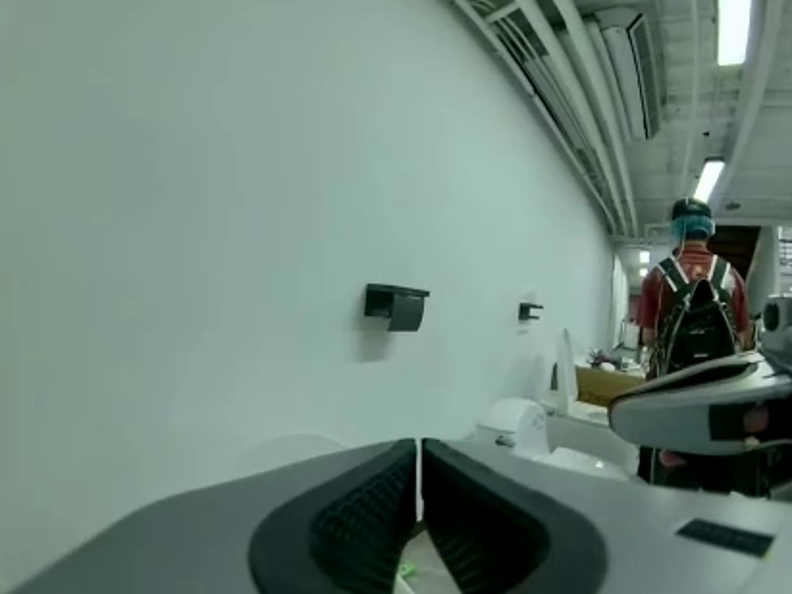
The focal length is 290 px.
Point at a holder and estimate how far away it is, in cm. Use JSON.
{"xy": [396, 305], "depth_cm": 79.7}
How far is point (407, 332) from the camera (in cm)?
97.5
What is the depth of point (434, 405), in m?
1.107
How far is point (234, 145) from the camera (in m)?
0.533
